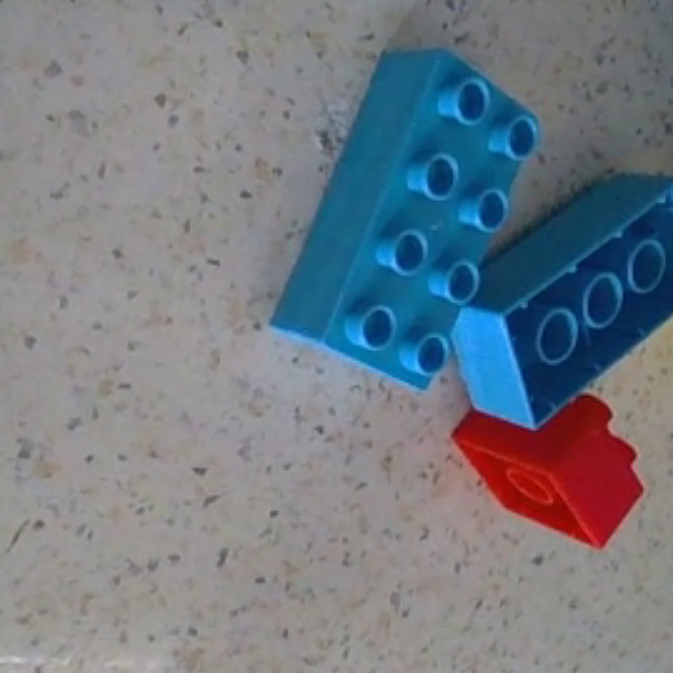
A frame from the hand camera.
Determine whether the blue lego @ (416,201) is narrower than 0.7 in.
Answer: no
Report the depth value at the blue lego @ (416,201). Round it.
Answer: 8 in
